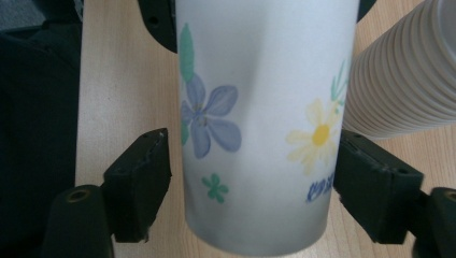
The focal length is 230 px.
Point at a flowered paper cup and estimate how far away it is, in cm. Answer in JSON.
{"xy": [265, 49], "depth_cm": 5.1}
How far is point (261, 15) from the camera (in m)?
0.05
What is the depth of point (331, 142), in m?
0.06
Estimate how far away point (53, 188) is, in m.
0.22
